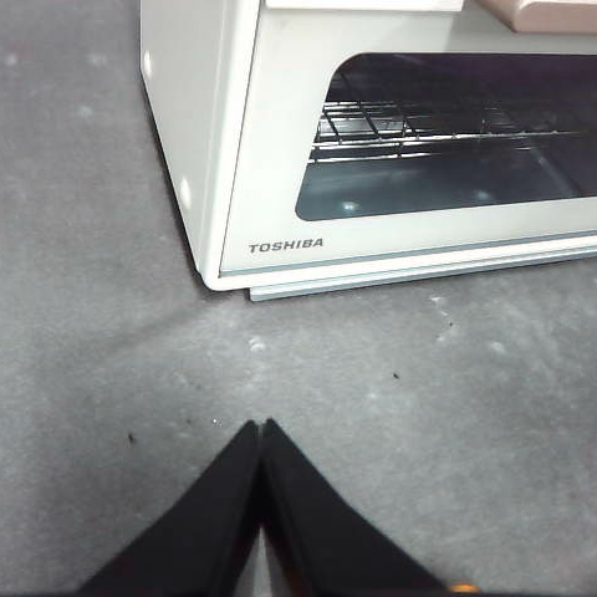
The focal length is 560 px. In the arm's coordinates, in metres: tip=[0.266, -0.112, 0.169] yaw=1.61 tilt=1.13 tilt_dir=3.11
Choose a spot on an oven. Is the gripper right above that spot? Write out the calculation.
Oven: pixel (356, 142)
Going straight down, the gripper lands: below the picture
Offset right in the picture ≈ 0.080 m
Offset up in the picture ≈ 0.290 m
Picture right, in the arm's axes = (cos(yaw), sin(yaw)) = (cos(1.61), sin(1.61)) = (-0.039, 0.999)
Picture up, in the arm's axes = (-sin(yaw), cos(yaw)) = (-0.999, -0.039)
Move = offset right × picture right + offset up × picture up = 0.080 × (-0.039, 0.999) + 0.290 × (-0.999, -0.039) = (-0.293, 0.069) m
Target = tip + move = (0.266, -0.112) + (-0.293, 0.069) = (-0.027, -0.043) m
Distance to move = √((-0.293)² + 0.069²) = 0.301 m
Lined up (within 0.02 m)? 0.301 ≥ 0.02, so no
